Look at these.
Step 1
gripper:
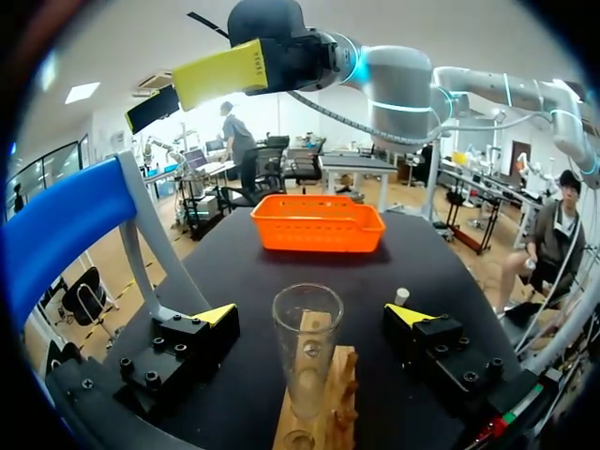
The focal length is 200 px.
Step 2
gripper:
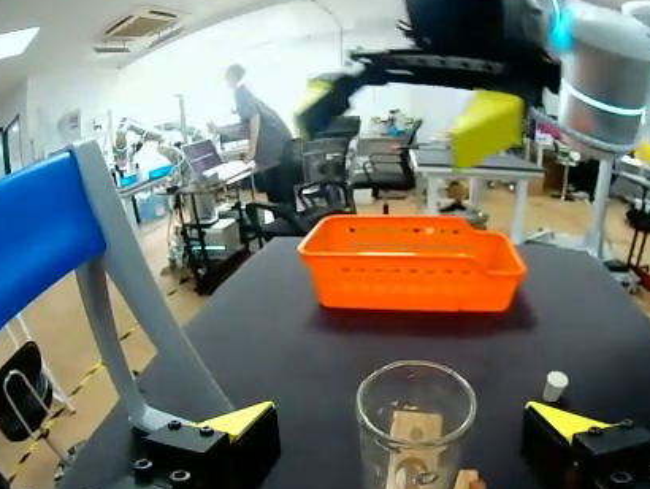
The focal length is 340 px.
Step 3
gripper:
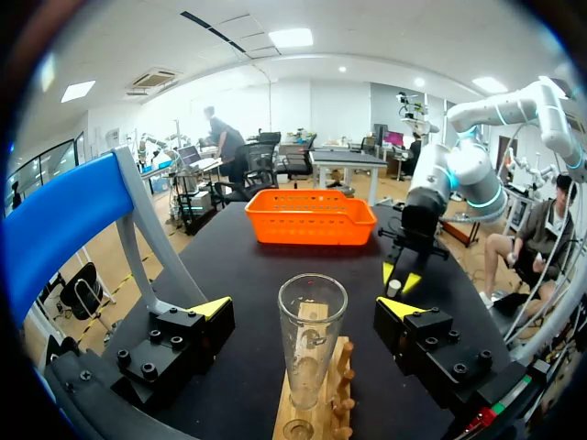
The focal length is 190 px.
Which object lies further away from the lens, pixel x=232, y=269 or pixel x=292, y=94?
Pixel x=292, y=94.
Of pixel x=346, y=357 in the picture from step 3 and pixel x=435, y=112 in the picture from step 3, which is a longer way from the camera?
Pixel x=435, y=112 in the picture from step 3.
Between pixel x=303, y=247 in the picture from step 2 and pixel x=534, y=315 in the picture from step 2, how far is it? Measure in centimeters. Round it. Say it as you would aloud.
Thirty-three centimetres.
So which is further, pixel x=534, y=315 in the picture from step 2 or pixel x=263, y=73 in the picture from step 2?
Pixel x=263, y=73 in the picture from step 2.
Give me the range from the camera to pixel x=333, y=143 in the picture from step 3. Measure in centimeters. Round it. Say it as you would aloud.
Three hundred forty-five centimetres.
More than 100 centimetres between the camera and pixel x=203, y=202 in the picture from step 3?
Yes.
